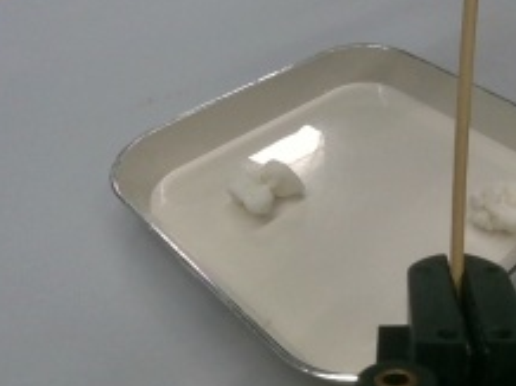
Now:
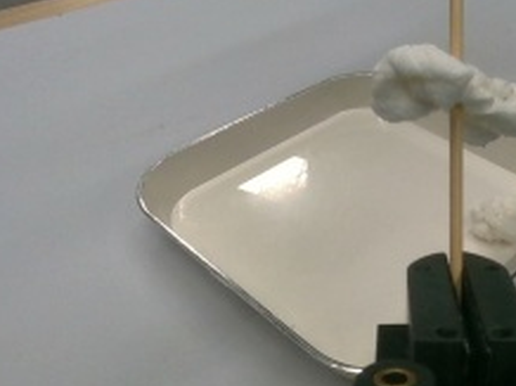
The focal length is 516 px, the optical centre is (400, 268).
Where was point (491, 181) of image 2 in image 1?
[495, 162]
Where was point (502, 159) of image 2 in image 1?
[510, 139]
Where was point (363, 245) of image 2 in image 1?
[354, 233]
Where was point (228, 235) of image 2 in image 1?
[211, 221]
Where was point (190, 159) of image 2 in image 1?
[173, 138]
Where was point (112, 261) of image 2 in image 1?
[88, 247]
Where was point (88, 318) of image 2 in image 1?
[60, 309]
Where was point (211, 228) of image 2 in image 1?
[194, 213]
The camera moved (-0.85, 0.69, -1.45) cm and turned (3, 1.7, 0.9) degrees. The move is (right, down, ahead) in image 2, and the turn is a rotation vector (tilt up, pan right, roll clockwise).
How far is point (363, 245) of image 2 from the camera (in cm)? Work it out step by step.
Match in image 1: (354, 233)
Lens distortion: small
With the camera's turn undone = (354, 233) rotated by (-3, -1.7, -0.9) degrees = (338, 261)
Shift in x = 338 - 363 = -25 px
Pixels from centre = 338 - 400 = -62 px
Depth = (focal length × move right - pixels from centre × move ahead) / shift = (516 × (-0.85) - (-62) × (-1.45)) / (-25) = (-438.6 - 89.9) / (-25) = -528.5 / (-25) = 21.1 cm
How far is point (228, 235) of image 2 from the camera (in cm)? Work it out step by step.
Match in image 1: (211, 221)
Lens distortion: small
With the camera's turn undone = (211, 221) rotated by (-3, -1.7, -0.9) degrees = (194, 251)
Shift in x = 194 - 228 = -34 px
Pixels from centre = 194 - 400 = -206 px
Depth = (focal length × move right - pixels from centre × move ahead) / shift = (516 × (-0.85) - (-206) × (-1.45)) / (-34) = (-438.6 - 298.7) / (-34) = -737.3 / (-34) = 21.7 cm
